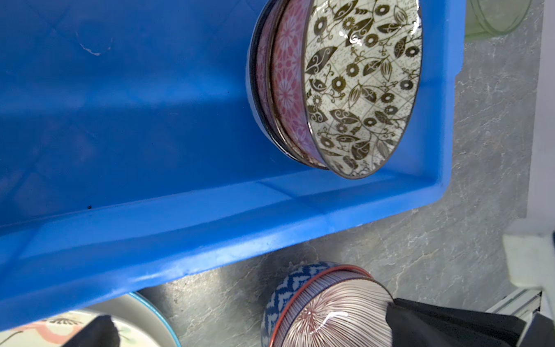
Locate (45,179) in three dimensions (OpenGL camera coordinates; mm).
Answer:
(-147, -3, -160)

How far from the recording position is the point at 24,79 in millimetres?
150

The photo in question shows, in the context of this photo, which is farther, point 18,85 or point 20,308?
point 18,85

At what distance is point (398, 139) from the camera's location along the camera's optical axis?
0.654 ft

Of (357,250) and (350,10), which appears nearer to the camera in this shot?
(350,10)

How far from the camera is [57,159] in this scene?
6.40 inches

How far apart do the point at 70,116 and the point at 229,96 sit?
110mm

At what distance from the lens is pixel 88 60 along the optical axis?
16.5 centimetres

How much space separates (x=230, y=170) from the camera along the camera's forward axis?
222 millimetres

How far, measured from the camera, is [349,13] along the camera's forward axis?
192 mm

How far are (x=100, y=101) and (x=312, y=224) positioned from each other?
152 millimetres

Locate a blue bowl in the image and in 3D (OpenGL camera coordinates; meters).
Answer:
[280,298], at (0.001, -0.096, -0.229)

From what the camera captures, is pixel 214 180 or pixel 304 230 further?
pixel 214 180

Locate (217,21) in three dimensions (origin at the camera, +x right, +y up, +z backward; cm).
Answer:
(-4.6, 10.6, -20.3)

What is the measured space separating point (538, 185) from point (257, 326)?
496 mm

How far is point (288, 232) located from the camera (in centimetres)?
14.5

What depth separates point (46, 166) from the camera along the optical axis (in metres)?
0.16

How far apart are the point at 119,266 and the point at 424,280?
387 mm
